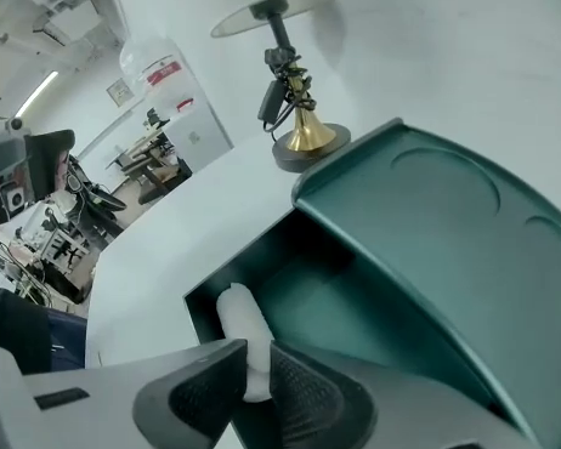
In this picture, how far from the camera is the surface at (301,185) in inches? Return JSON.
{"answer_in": 5}
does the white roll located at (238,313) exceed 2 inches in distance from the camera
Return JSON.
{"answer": true}
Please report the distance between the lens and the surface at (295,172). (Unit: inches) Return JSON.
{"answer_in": 11}
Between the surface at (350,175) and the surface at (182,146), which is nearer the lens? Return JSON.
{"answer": "surface at (350,175)"}
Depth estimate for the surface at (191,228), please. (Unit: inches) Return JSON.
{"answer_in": 11}
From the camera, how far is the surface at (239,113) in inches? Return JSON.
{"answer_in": 28}
